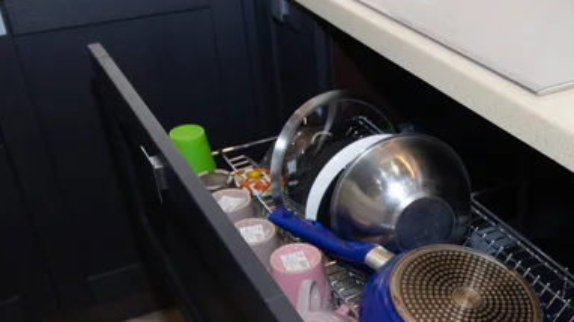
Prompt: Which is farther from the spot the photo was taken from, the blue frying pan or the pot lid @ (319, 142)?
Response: The more distant is the pot lid.

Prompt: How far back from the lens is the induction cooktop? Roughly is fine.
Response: 5 ft from the camera.

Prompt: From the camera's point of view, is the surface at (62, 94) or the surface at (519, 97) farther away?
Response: the surface at (62, 94)

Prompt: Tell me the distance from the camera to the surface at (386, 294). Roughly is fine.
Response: Approximately 5 ft.

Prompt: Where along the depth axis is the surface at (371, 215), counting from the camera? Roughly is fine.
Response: Estimated at 5 ft.

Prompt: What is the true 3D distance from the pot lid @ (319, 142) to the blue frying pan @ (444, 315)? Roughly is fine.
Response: Best guess: 2 ft.

